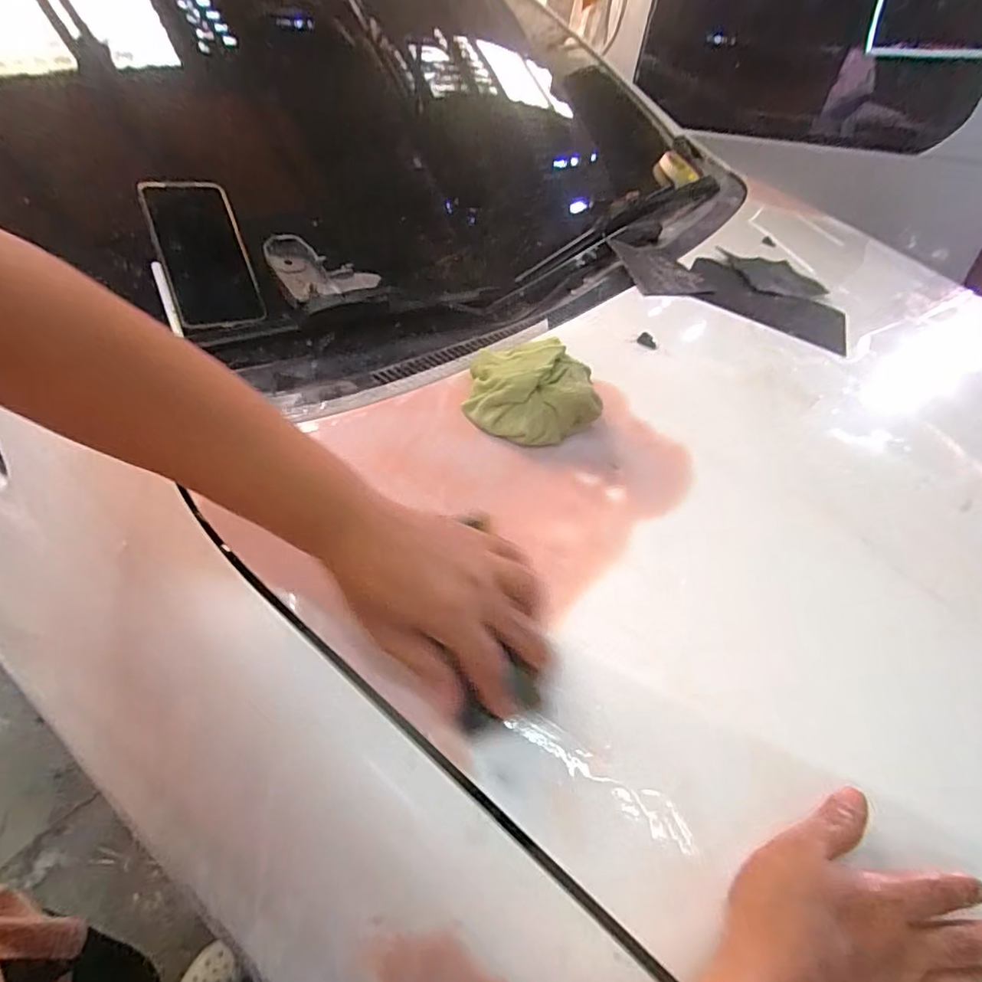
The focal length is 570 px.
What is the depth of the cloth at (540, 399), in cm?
52.0
